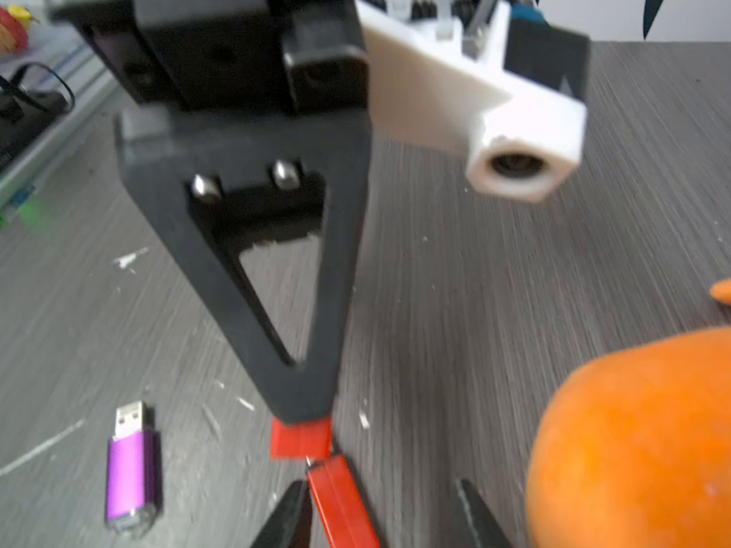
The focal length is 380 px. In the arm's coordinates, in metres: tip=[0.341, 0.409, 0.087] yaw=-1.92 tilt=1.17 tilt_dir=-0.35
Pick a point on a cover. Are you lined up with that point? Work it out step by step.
Cover: at (300, 438)
Going straight down, the gripper lands at: (386, 543)
Offset right in the picture ≈ -0.025 m
Offset up in the picture ≈ 0.014 m
Picture right, in the arm's axes = (cos(yaw), sin(yaw)) = (cos(-1.92), sin(-1.92)) = (-0.342, -0.940)
Picture up, in the arm's axes = (-sin(yaw), cos(yaw)) = (0.940, -0.342)
Move = offset right · picture right + offset up · picture up = -0.025 · (-0.342, -0.940) + 0.014 · (0.940, -0.342) = (0.022, 0.019) m
Target = tip + move = (0.341, 0.409) + (0.022, 0.019) = (0.363, 0.428) m
Distance to move = √(0.022² + 0.019²) = 0.029 m
Lined up (within 0.02 m)? 0.029 ≥ 0.02, so no
